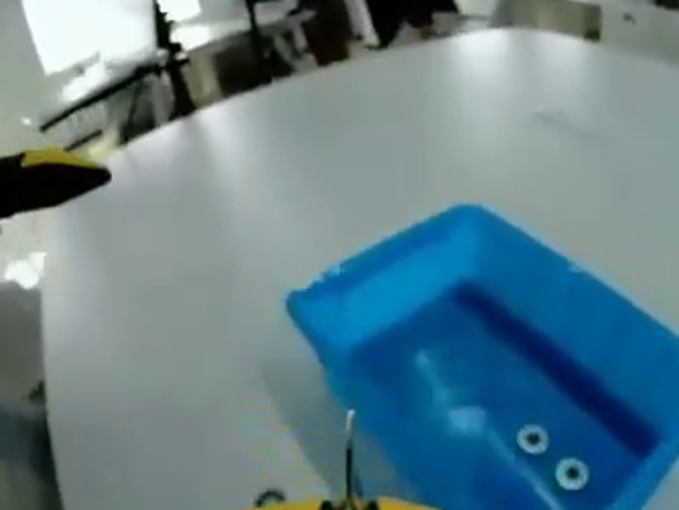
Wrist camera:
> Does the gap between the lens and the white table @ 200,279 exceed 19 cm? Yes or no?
yes
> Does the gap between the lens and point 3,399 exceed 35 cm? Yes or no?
no
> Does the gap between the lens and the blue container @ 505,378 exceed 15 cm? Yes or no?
yes
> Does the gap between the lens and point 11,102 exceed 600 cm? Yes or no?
no
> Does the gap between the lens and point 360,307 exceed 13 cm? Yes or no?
yes
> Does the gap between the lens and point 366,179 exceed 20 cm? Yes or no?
yes
